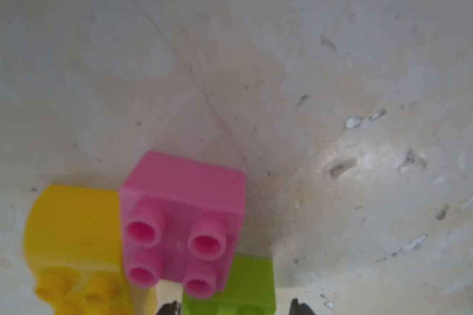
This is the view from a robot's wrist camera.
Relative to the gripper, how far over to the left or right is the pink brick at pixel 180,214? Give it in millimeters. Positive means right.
-12
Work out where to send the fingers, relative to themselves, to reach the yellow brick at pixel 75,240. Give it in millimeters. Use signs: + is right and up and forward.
(-47, 37, -4)
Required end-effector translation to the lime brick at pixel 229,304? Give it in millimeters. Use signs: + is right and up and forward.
(0, 17, -10)
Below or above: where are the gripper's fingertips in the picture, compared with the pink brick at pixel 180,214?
below
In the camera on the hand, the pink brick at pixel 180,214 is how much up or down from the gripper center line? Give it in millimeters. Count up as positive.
51
